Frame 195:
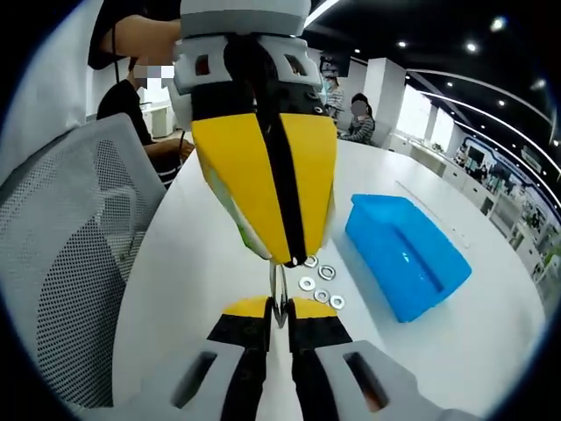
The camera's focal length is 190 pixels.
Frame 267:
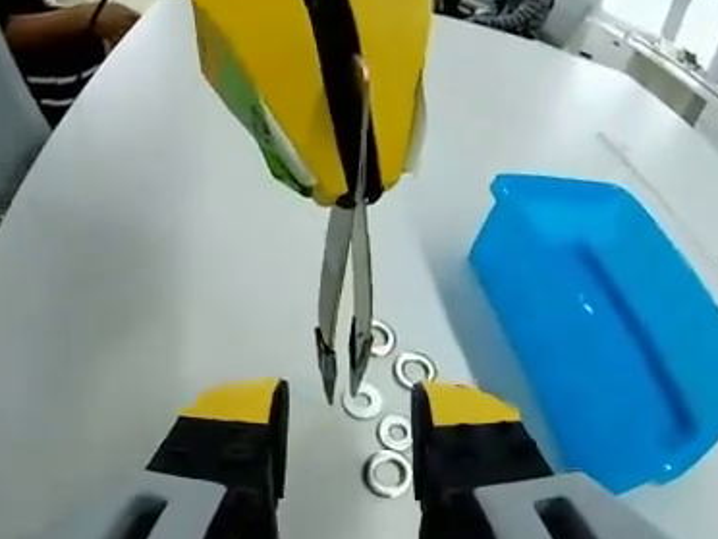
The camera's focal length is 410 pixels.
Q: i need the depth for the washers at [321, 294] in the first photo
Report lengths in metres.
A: about 0.163 m
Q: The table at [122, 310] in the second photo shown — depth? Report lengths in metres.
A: about 0.155 m
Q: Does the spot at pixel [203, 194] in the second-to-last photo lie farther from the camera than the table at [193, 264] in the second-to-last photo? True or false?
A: true
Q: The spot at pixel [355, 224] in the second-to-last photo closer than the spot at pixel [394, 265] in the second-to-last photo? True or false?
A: false
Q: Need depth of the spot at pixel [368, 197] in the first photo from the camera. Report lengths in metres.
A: about 0.229 m
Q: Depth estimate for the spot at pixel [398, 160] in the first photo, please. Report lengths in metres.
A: about 0.750 m
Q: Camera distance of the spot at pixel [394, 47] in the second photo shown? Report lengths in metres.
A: about 0.068 m
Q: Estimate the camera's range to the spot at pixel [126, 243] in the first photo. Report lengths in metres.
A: about 0.185 m
